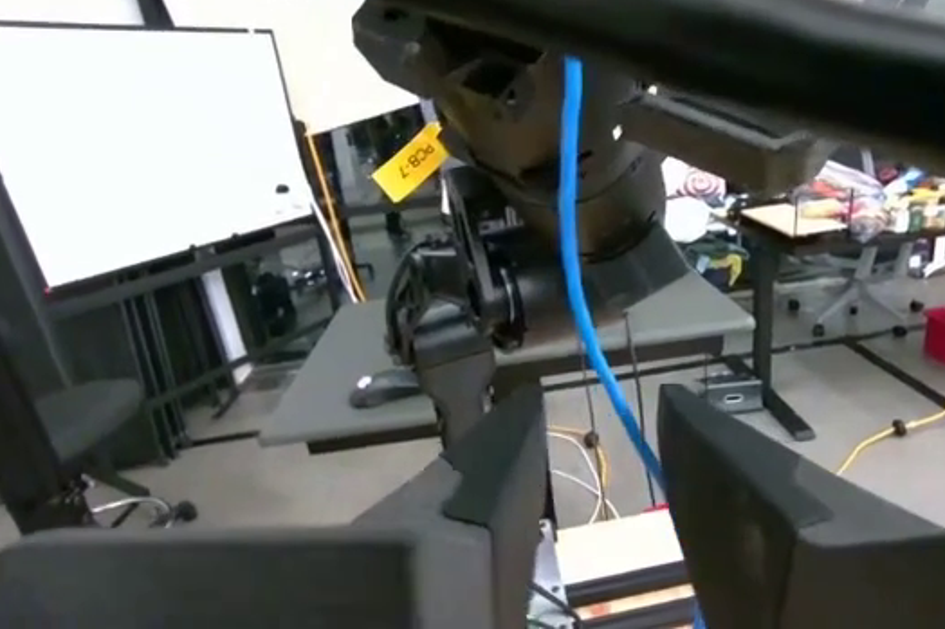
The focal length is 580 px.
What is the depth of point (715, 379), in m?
2.622
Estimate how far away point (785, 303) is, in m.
3.448
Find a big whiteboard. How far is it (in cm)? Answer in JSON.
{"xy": [132, 116], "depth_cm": 227.4}
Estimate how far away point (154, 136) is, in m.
2.345
